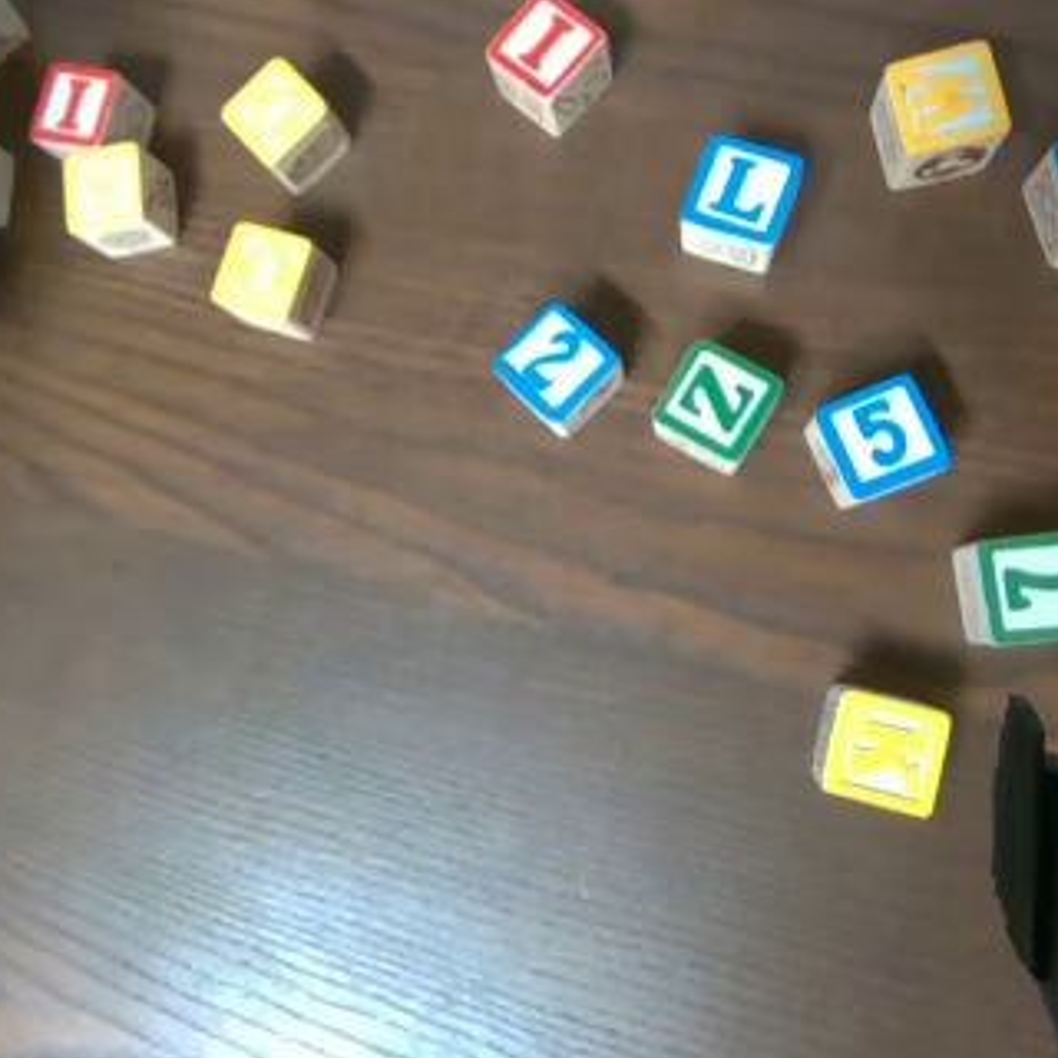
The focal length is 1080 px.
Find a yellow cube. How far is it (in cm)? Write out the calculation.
Position in the image: (881, 748)
Opposite edges: (868, 801), (894, 699)
Size in the image = √((894 - 868)² + (801 - 699)²) = 105 px
Real size ≈ 3.0 cm
Depth = focal length · real size / size in the image = 1080 · 3.0 / 105 = 30.9 cm
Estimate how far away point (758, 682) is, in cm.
34.3
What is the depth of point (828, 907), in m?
0.330
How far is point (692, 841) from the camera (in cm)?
34.2
